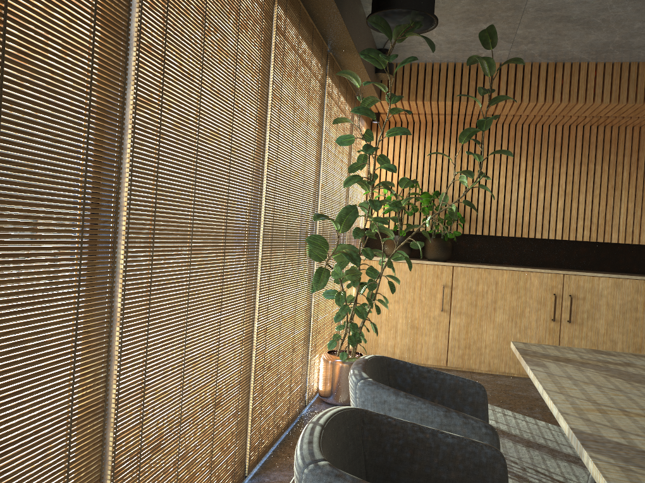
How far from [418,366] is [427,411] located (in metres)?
0.60

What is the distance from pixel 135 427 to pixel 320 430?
2.67 ft

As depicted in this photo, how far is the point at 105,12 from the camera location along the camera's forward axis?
1720 mm

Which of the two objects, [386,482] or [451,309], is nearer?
[386,482]

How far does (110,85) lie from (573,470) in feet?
12.5

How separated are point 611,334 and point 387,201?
9.88 ft

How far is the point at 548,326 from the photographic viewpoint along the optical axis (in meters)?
6.45

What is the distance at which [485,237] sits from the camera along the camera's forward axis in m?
7.37

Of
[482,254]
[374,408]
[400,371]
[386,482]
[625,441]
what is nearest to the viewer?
[625,441]

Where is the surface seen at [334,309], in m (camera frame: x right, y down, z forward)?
(0.13, 0.70, 5.78)

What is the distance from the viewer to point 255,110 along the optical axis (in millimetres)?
3072

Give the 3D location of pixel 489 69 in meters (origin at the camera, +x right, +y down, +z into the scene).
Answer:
(1.36, -1.41, 4.59)

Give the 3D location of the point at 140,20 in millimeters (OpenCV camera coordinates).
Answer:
(-618, -753, 1907)

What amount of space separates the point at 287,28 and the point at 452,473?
2.79 meters

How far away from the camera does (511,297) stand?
6.53 metres

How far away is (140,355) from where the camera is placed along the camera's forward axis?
2.05 m

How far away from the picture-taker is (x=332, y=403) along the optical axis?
4945 millimetres

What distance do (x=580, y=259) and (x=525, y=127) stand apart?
181 cm

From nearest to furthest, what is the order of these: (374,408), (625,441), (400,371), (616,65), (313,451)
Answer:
(313,451) < (625,441) < (374,408) < (400,371) < (616,65)

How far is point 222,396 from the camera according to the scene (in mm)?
2870

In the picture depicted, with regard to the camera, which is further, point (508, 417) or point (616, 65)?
point (616, 65)

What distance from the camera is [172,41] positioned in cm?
213

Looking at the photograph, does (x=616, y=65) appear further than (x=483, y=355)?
No
